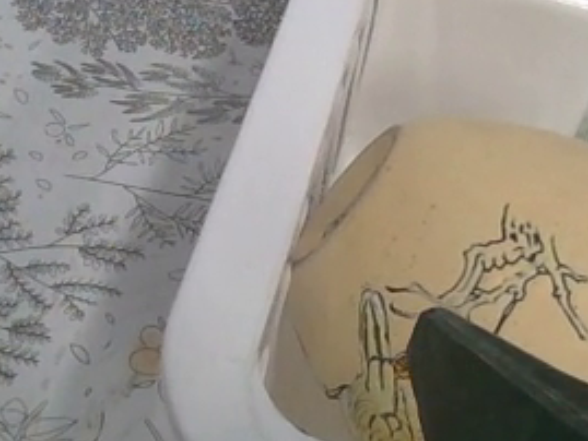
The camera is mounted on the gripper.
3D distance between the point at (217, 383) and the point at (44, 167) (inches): 8.9
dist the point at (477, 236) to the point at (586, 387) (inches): 3.4
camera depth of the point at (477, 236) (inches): 7.8
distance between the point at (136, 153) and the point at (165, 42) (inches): 2.7
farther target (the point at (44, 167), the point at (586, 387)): point at (44, 167)
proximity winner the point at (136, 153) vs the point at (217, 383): point at (217, 383)
